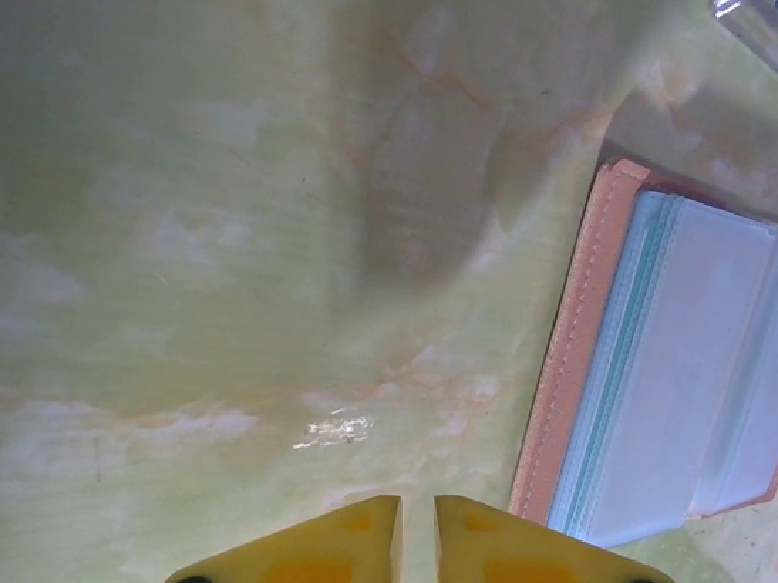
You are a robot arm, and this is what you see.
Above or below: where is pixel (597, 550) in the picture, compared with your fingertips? below
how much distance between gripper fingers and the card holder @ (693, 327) 95mm
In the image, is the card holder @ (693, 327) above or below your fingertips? above
